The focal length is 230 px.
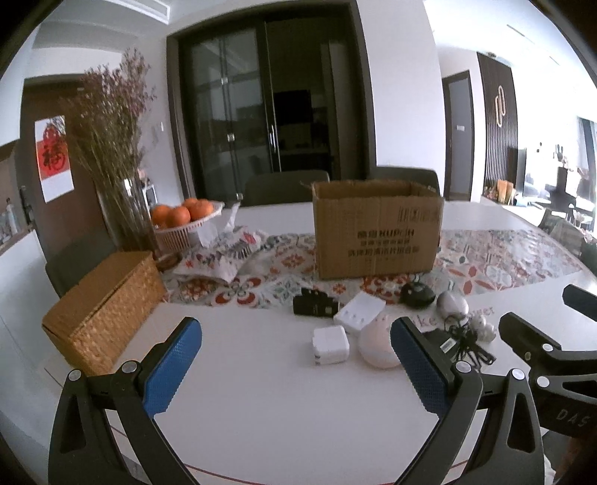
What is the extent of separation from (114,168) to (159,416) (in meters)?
0.484

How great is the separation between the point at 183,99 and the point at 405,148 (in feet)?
6.041

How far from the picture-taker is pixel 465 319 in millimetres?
269

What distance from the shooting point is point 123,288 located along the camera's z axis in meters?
0.303

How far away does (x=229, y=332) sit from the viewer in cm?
32.7

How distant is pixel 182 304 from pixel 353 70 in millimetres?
1953

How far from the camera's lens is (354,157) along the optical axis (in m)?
1.721

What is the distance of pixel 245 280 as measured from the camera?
17.64 inches

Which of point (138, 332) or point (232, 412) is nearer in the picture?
point (232, 412)

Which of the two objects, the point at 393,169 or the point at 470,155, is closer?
the point at 393,169

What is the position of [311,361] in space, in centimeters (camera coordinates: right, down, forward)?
(2.0, 13.9, 27.1)

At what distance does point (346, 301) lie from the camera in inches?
14.40

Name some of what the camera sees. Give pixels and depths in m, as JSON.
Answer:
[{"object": "white square charger", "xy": [330, 345], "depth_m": 0.258}, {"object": "patterned pouch", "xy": [224, 257], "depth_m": 0.430}, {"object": "open cardboard box", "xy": [377, 231], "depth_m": 0.361}, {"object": "black plug", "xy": [315, 303], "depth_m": 0.334}, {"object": "wicker box", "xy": [105, 310], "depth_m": 0.256}]

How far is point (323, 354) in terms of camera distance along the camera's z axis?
0.830 ft

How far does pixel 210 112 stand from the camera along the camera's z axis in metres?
1.522

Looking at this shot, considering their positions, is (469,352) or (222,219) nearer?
(469,352)

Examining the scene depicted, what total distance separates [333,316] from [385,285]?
0.125m

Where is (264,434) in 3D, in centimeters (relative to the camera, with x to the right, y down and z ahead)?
(-3.3, 19.1, 18.6)
